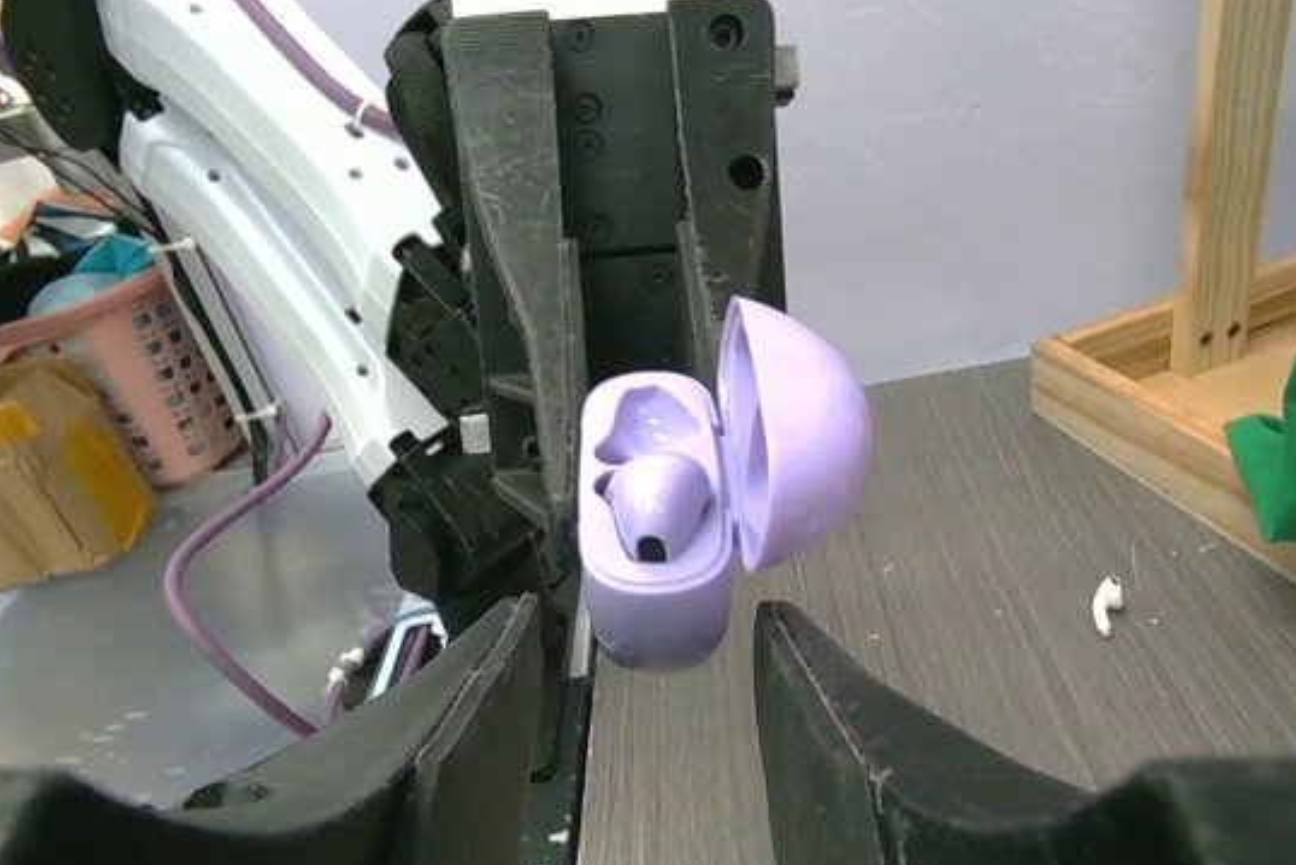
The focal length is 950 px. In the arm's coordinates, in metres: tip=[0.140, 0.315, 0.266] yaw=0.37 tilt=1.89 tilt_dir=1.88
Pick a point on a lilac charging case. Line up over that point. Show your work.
Lilac charging case: pixel (697, 483)
Where the gripper would land: (645, 618)
Offset right in the picture ~ 0.013 m
Offset up in the picture ~ -0.011 m, ignoring height (the point only appears above the landing spot because of the viewpoint)
Picture right, in the arm's axes = (cos(yaw), sin(yaw)) = (cos(0.37), sin(0.37)) = (0.932, 0.362)
Picture up, in the arm's axes = (-sin(yaw), cos(yaw)) = (-0.362, 0.932)
Move = offset right * picture right + offset up * picture up = 0.013 * (0.932, 0.362) + (-0.011) * (-0.362, 0.932) = (0.016, -0.006) m
Goal = tip + move = (0.140, 0.315) + (0.016, -0.006) = (0.156, 0.309) m
Distance to move = sqrt(0.016**2 + (-0.006)**2) = 0.017 m
Lined up before moving (within 0.02 m)? 0.017 < 0.02, so yes
